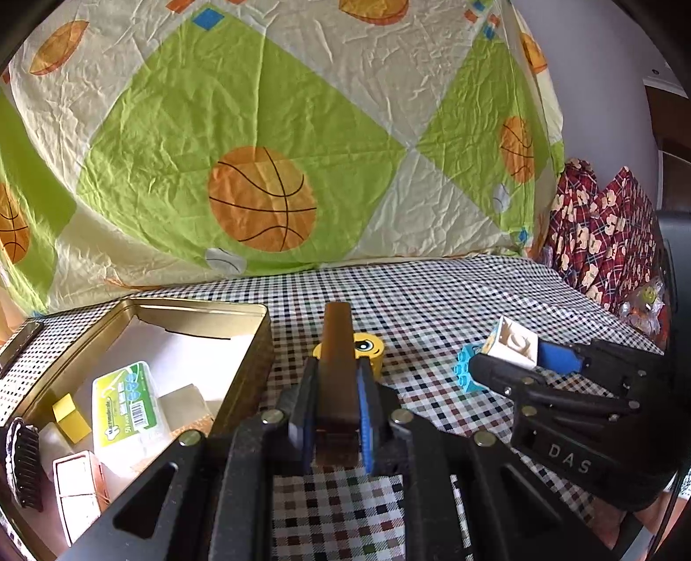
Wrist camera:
The range from the camera to the basketball sheet at pixel 266,171 is 338 mm.
From the basketball sheet at pixel 266,171 to the point at 508,142 it is 500 mm.
The z-distance from the camera to the flat brown bar at pixel 337,348 is 119 mm.
Ranking the point at 230,159 and the point at 390,256 by depth, the farther comes out as the point at 390,256.
Taking depth into account, the point at 309,88 and the flat brown bar at pixel 337,348 are 361 mm apart.
The point at 463,100 lies at roughly 388 mm from the camera.
As far as I can tell, the point at 309,88 is 309 mm from the camera.
